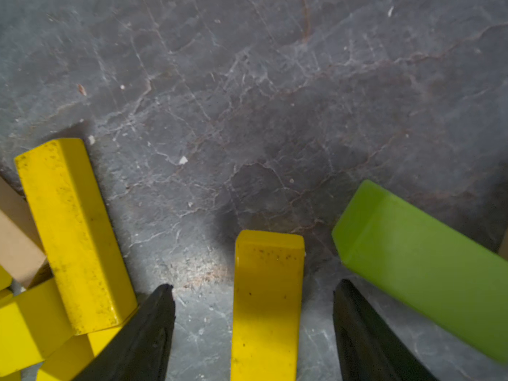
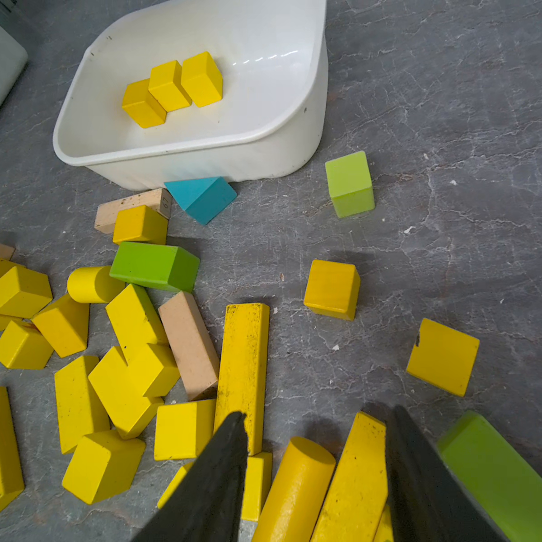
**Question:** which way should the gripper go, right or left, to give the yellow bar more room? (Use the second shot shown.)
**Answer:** left

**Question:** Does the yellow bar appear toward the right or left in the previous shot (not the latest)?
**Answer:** left

